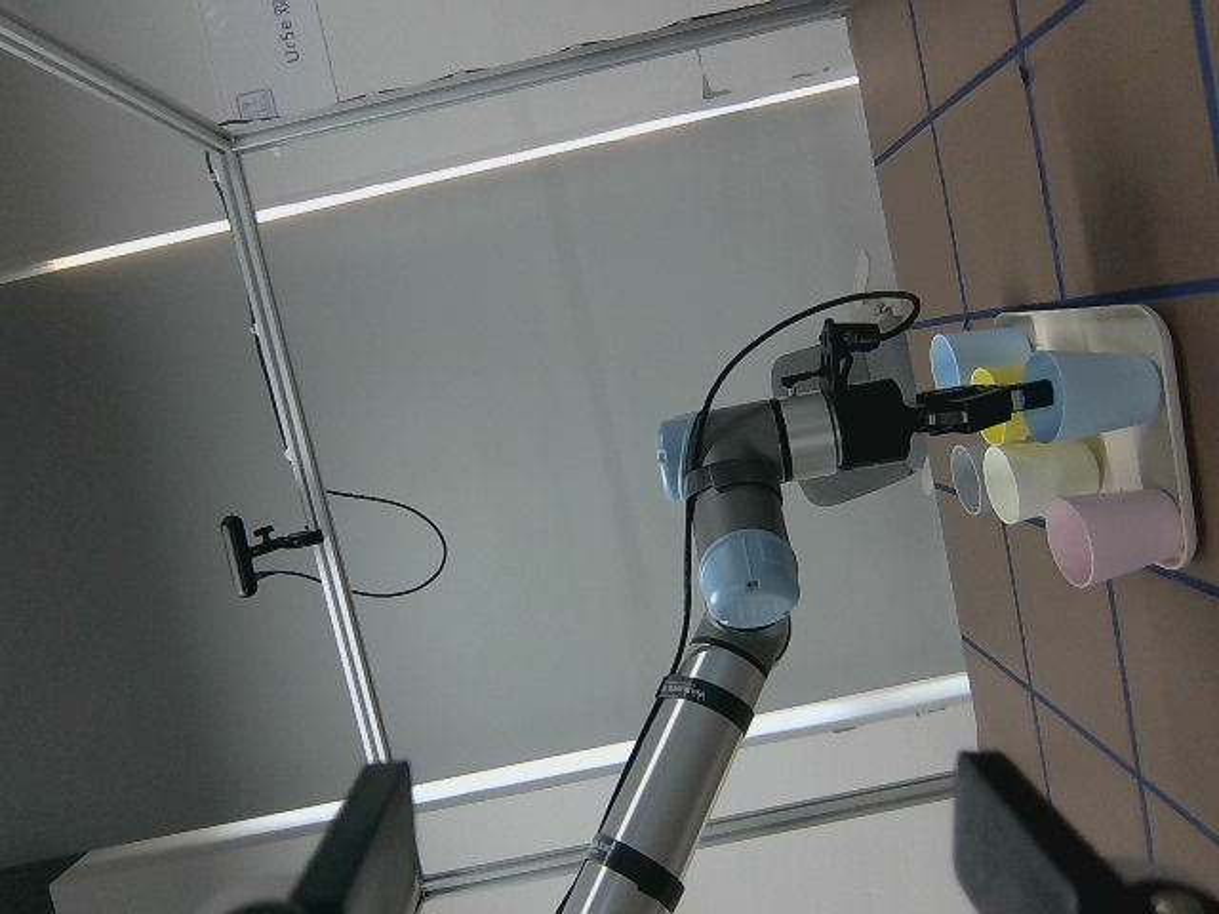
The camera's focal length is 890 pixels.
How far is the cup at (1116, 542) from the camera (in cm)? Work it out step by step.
True size ≈ 6.4 cm
Edge pixels: (1108, 494), (1122, 573)
Size in the image = √((1122 - 1108)² + (573 - 494)²) = 80 px
Distance = focal length · true size / size in the image = 890 · 6.4 / 80 = 71.2 cm
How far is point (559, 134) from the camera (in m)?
2.473
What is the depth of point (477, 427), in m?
2.550
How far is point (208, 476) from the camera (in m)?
2.547
